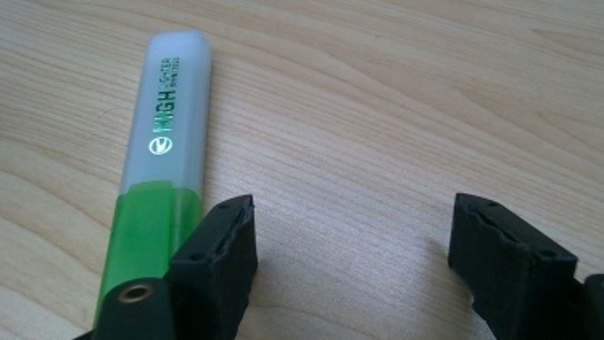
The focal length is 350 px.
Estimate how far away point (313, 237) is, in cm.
11.2
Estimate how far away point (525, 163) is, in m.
0.126
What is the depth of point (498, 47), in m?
0.160
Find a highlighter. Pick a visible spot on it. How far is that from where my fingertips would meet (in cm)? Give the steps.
Where the fingertips would meet: pixel (350, 213), depth ≈ 11.2 cm
Highlighter: pixel (158, 205), depth ≈ 10.1 cm
Ahead = object depth - fingertip depth = 10.1 - 11.2 = -1.1 cm
Right of the fingertips ≈ -5.6 cm
Down from the fingertips ≈ -0.3 cm
Total distance = √(ahead² + right² + down²) = √((-1.1)² + (-5.6)² + (-0.3)²) = 5.7 cm
